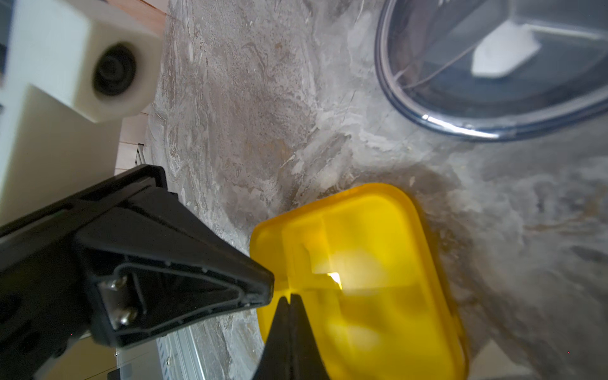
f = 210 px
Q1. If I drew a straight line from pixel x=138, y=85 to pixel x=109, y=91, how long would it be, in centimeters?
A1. The distance from pixel x=138, y=85 to pixel x=109, y=91 is 1 centimeter.

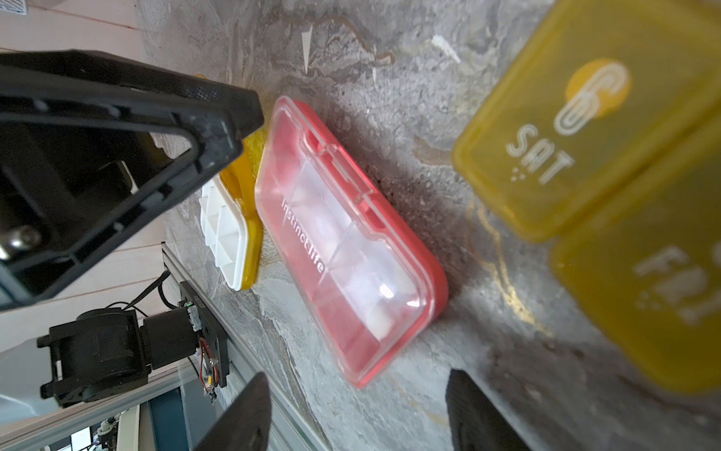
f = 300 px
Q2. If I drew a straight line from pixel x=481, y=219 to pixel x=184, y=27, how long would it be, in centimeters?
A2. The distance from pixel x=481, y=219 to pixel x=184, y=27 is 35 centimeters.

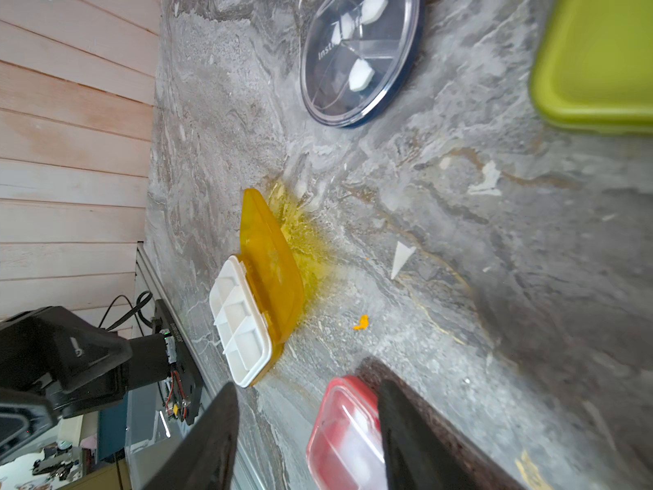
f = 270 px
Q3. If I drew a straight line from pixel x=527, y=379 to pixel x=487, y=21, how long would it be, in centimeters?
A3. The distance from pixel x=527, y=379 to pixel x=487, y=21 is 13 centimeters.

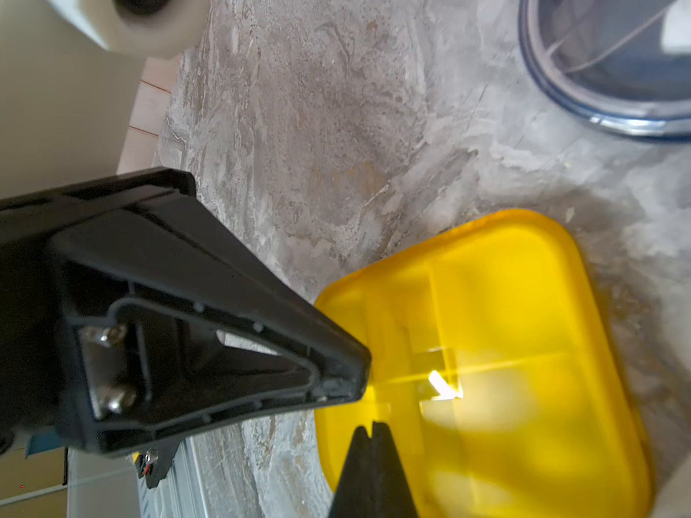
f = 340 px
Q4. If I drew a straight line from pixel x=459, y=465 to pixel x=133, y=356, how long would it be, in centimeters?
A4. The distance from pixel x=459, y=465 to pixel x=133, y=356 is 9 centimeters.

